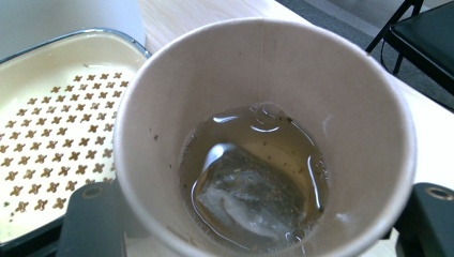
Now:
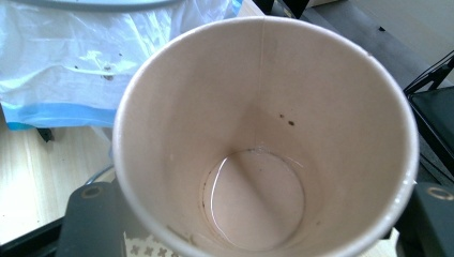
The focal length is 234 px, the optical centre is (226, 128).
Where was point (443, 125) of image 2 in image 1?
[432, 46]
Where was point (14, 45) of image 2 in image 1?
out of view
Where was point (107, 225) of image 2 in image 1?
on the gripper
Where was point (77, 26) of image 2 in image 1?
out of view
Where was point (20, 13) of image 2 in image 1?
out of view
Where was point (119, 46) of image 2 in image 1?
out of view
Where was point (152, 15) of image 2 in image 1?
out of view
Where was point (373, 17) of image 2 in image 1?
out of view
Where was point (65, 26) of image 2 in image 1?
out of view
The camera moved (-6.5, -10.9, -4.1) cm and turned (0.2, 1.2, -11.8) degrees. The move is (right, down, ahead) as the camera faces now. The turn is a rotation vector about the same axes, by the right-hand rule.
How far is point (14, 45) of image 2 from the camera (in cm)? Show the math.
Same point in image 1: out of view, so can't triangulate
Estimated depth: about 15.5 cm
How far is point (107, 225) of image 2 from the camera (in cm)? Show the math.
Same point in image 1: it moves with the camera, so can't triangulate
Estimated depth: about 5.6 cm
